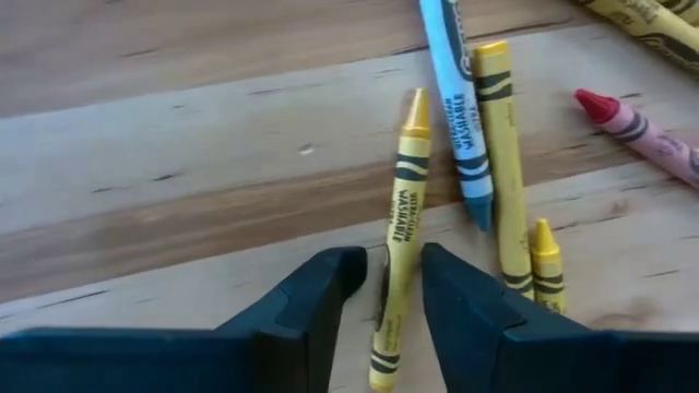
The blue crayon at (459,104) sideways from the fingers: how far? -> right 1.6 centimeters
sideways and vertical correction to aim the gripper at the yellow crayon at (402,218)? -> right 0.4 centimeters / up 1.8 centimeters
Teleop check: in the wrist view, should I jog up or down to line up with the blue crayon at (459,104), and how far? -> up 4.8 centimeters
